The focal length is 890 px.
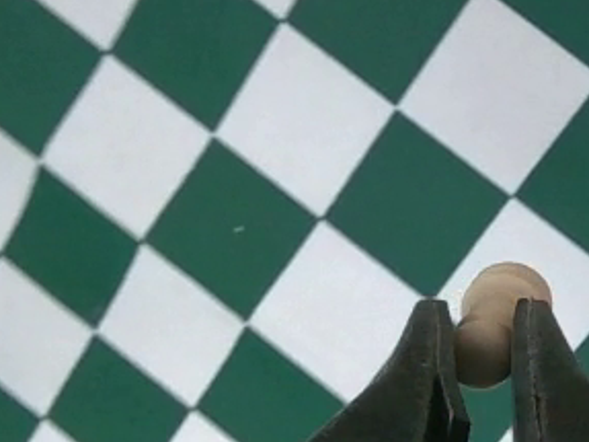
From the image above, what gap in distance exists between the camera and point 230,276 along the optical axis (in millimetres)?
257

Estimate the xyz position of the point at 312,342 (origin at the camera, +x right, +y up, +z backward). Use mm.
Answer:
(6, -33, -251)

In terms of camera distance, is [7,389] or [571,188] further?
[7,389]

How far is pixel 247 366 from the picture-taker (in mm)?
262

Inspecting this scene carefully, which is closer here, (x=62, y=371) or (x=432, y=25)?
(x=432, y=25)

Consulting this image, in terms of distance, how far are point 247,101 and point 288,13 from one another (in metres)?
0.026

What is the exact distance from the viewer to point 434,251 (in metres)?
0.231

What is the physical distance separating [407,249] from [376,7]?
2.45 inches

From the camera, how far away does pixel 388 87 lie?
22.6 cm

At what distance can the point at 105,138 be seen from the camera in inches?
10.37

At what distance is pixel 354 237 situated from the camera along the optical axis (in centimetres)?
23.9

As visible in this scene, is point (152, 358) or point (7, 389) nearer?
point (152, 358)

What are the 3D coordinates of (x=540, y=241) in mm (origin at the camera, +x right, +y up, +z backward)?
(62, -5, -218)

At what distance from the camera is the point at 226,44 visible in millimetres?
242

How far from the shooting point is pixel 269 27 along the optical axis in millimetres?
236

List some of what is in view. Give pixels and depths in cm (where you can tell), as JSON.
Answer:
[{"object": "board", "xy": [224, 130], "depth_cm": 24.8}, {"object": "pale pawn", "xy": [503, 301]}]

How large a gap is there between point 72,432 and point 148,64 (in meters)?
0.117

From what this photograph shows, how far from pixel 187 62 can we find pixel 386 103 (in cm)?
5.6
